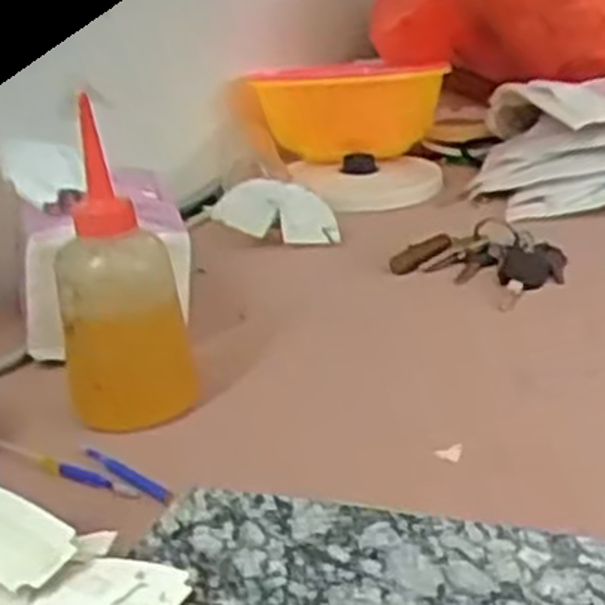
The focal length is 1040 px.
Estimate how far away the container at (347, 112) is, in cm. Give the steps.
Opposite edges: (247, 85), (449, 70)
Actual size ≈ 19.6 cm
Size in the image = √((449 - 247)² + (85 - 70)²) = 203 px
Depth = focal length · actual size / size in the image = 1040 · 19.6 / 203 = 100.4 cm
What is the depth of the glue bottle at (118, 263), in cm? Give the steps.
Opposite edges: (79, 92), (146, 429)
Actual size ≈ 17.7 cm
Size in the image = √((146 - 79)² + (429 - 92)²) = 344 px
Depth = focal length · actual size / size in the image = 1040 · 17.7 / 344 = 53.5 cm
